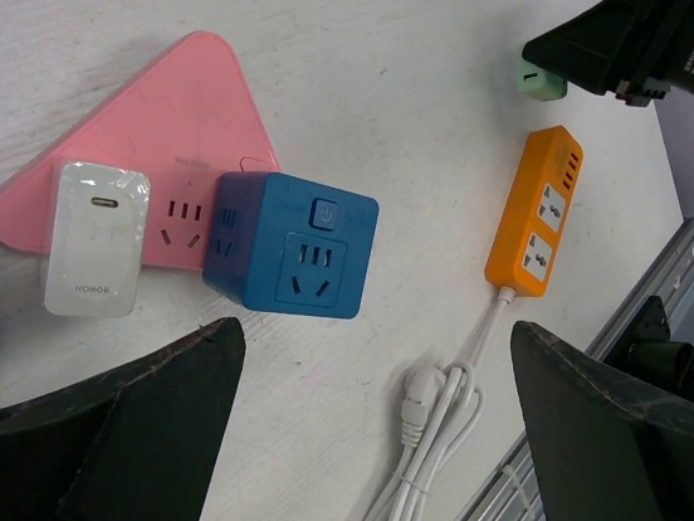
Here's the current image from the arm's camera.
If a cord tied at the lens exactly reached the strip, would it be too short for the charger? No.
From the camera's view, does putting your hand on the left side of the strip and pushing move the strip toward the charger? No.
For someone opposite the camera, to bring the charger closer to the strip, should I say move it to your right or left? Left.
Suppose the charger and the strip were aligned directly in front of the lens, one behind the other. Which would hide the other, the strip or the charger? The charger.
